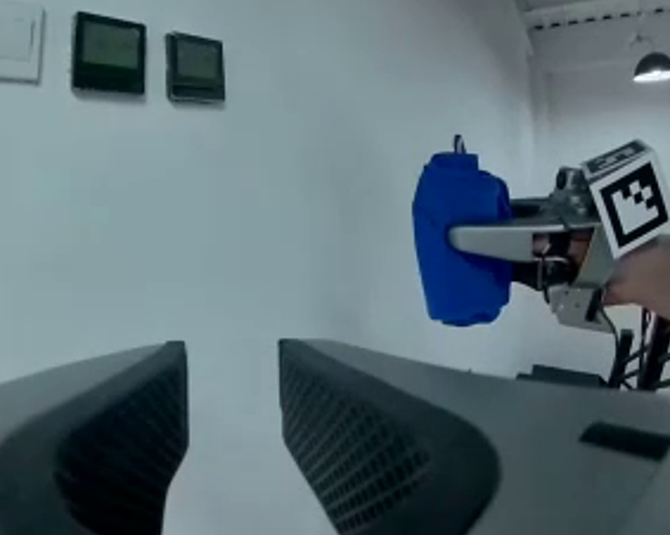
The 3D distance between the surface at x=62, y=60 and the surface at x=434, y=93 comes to 1.07 meters.
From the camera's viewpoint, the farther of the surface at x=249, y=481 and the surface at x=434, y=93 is the surface at x=434, y=93.
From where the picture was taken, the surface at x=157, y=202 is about 0.37 meters away.
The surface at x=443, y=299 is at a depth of 0.35 meters.
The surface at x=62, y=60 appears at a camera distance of 0.24 meters.
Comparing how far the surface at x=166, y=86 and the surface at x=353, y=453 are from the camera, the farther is the surface at x=166, y=86.
